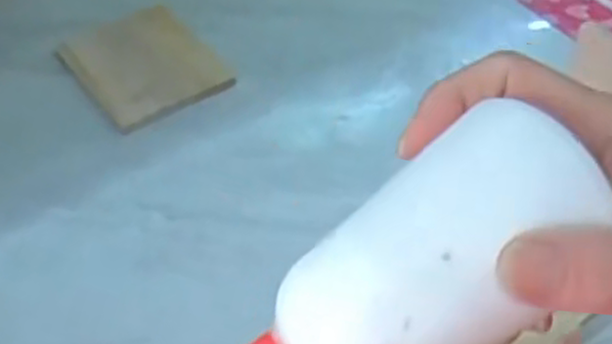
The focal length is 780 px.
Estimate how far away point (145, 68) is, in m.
0.550
